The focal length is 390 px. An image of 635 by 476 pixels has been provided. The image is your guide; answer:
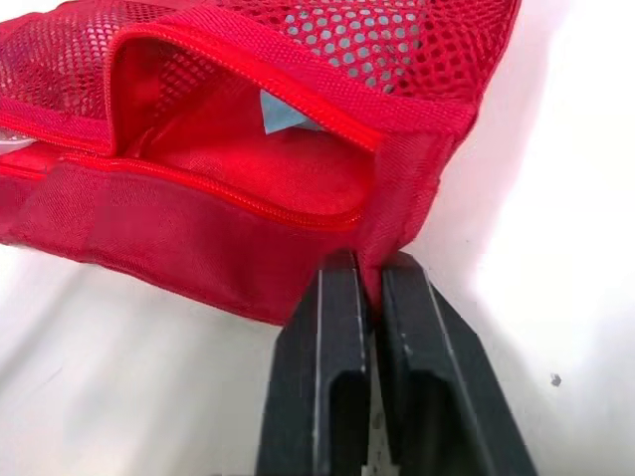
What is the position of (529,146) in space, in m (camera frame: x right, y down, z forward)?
(0.065, -0.028, 0.118)

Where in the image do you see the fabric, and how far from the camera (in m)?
(247,178), 0.126 m

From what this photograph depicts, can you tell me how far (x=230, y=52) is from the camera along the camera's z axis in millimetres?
94

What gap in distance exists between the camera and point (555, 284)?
0.094m

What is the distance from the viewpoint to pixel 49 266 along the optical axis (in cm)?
13.6

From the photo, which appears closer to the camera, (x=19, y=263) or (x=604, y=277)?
(x=604, y=277)

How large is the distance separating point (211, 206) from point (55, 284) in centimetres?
6.4

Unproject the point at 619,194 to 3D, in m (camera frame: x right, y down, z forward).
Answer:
(0.081, -0.012, 0.103)

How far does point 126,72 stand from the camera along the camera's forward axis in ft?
0.363

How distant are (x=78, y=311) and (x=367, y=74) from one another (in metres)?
0.115

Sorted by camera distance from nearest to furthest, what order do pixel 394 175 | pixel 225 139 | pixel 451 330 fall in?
pixel 451 330
pixel 394 175
pixel 225 139

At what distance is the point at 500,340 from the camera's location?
90 millimetres

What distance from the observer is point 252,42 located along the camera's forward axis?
0.311 feet

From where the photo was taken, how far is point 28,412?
0.106 m

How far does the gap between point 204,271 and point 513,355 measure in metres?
0.078

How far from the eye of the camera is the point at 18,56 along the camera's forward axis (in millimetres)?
162

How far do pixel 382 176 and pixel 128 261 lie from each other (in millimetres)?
73

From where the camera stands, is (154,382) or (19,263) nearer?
(154,382)
